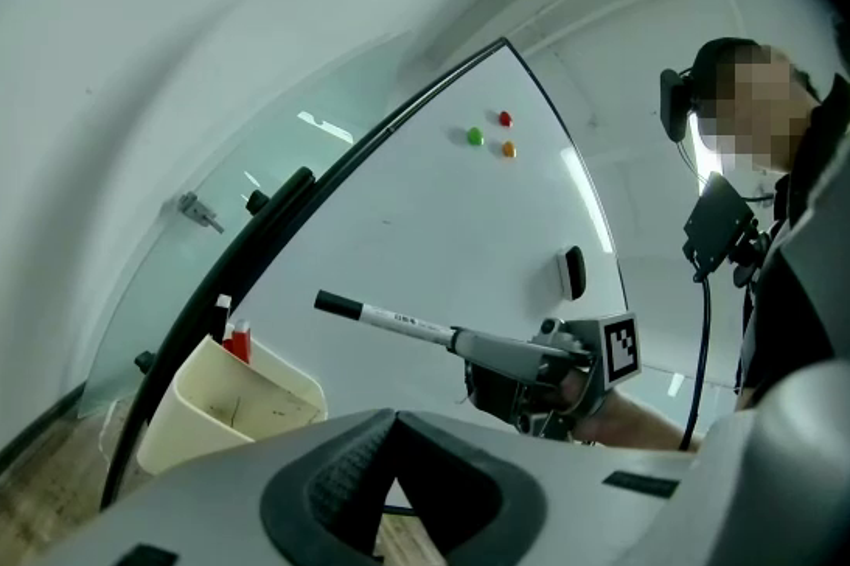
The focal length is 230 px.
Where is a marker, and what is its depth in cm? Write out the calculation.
Position in the image: (328, 303)
Edge pixels: (315, 298), (452, 339)
Span in the image = sqrt((452 - 315)^2 + (339 - 298)^2) = 143 px
True span ≈ 11.6 cm
Depth = focal length * true span / span in the image = 230 * 11.6 / 143 = 18.7 cm
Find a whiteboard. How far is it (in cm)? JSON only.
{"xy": [446, 232], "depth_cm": 29.7}
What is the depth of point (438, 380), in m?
0.314
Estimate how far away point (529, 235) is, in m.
0.373
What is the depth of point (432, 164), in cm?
27.9
